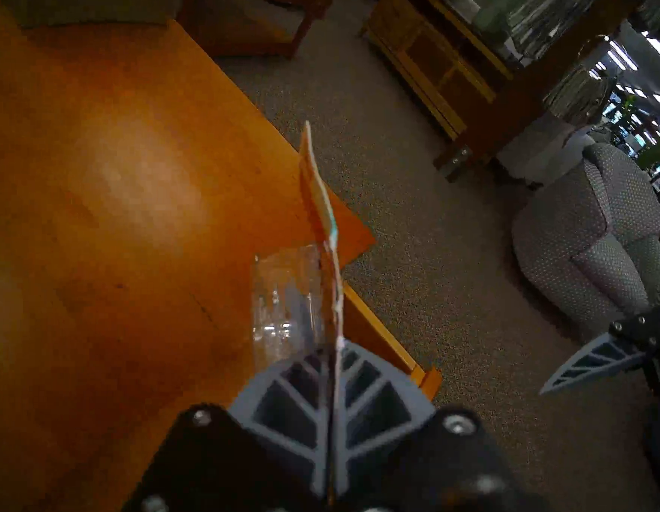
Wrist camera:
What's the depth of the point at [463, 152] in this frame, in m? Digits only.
2.16

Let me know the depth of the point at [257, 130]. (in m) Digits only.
0.41

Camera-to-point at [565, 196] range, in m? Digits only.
1.84

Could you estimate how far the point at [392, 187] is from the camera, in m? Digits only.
1.82

